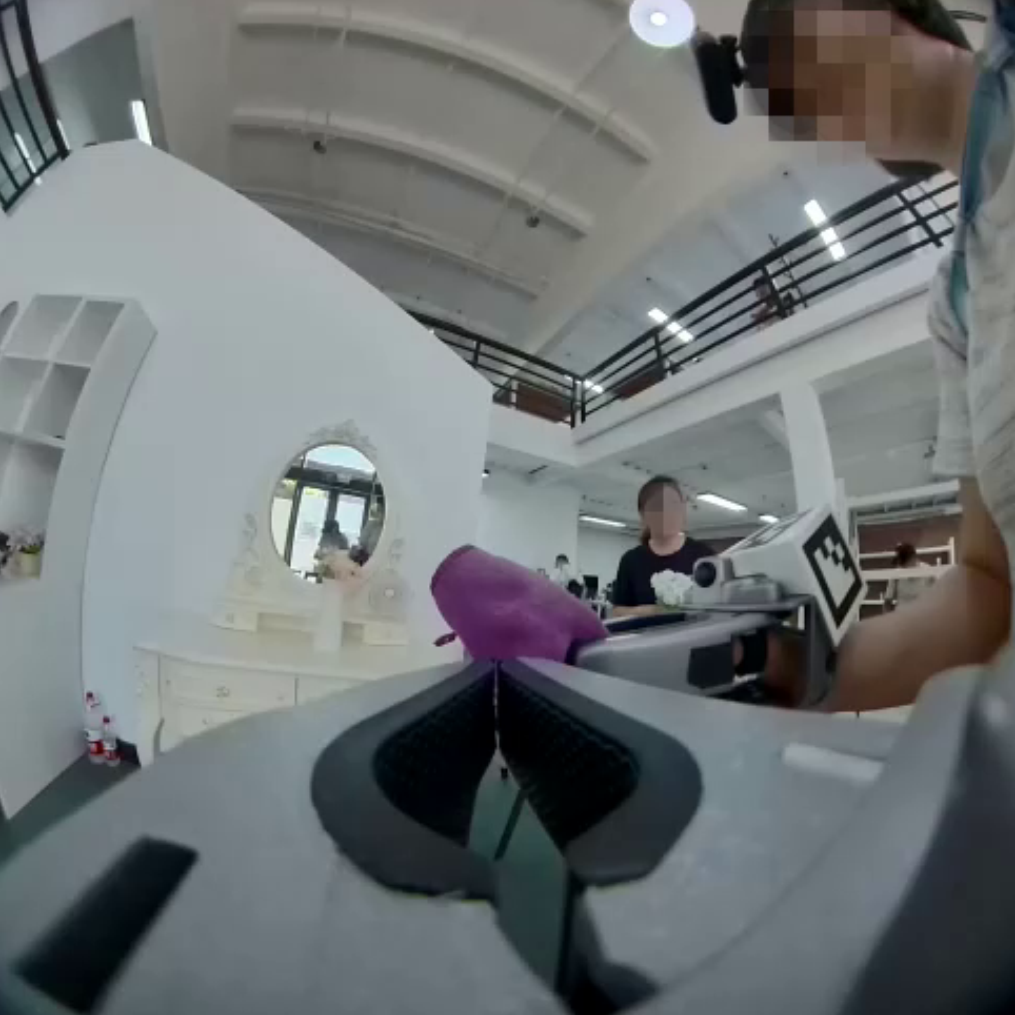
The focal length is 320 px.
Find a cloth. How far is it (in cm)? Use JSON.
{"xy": [514, 603], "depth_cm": 13.8}
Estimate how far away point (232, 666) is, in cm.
63.1
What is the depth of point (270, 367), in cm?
109.8
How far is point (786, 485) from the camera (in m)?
3.700
